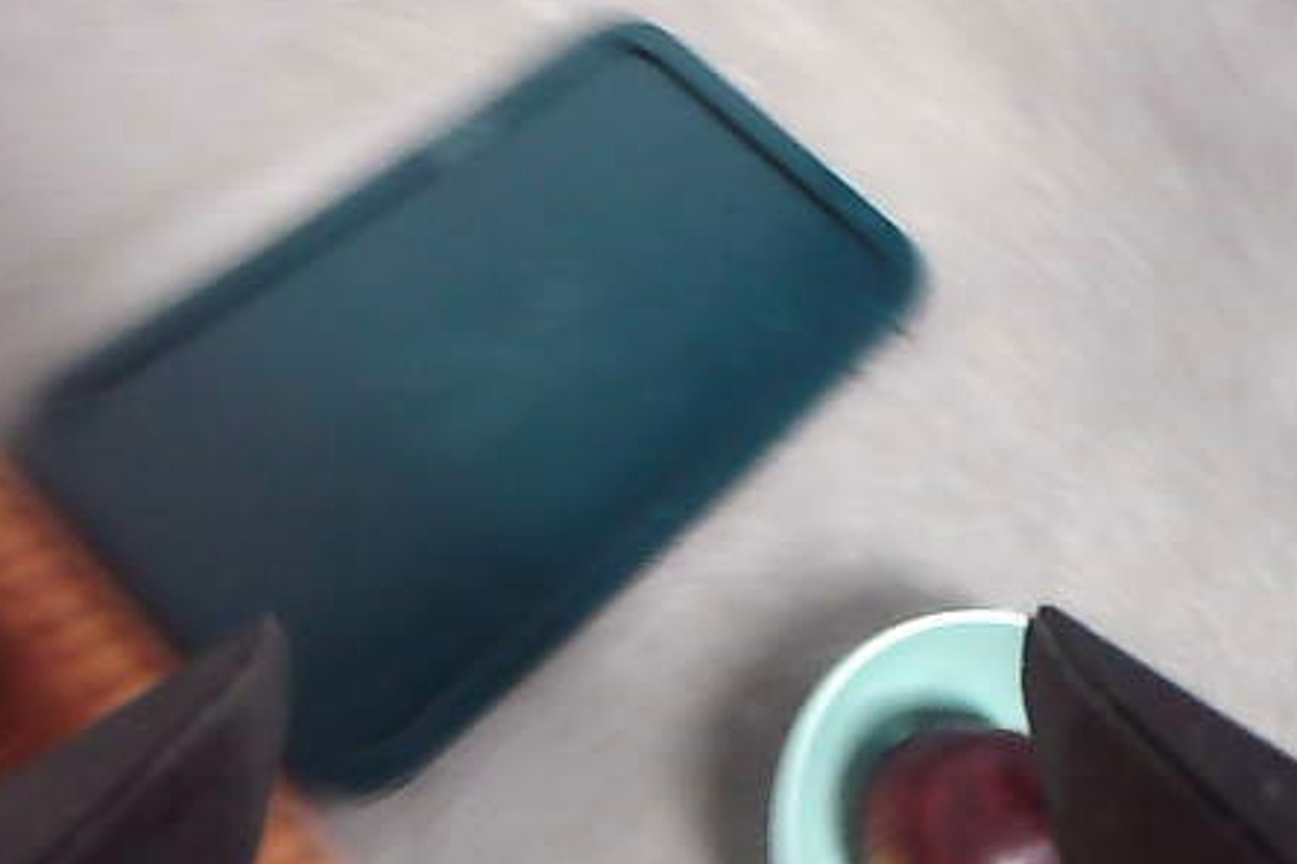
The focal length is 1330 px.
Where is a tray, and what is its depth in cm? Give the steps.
Position in the image: (475, 390)
Edge pixels: (170, 635), (759, 111)
Size in pixels = √((759 − 170)² + (635 − 111)²) = 788 px
Actual size ≈ 26.7 cm
Depth = focal length × actual size / size in pixels = 1330 × 26.7 / 788 = 45.1 cm
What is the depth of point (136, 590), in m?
0.378
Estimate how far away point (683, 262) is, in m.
0.459
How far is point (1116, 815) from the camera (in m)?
0.101
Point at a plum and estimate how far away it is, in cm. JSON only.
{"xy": [970, 847], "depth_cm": 32.2}
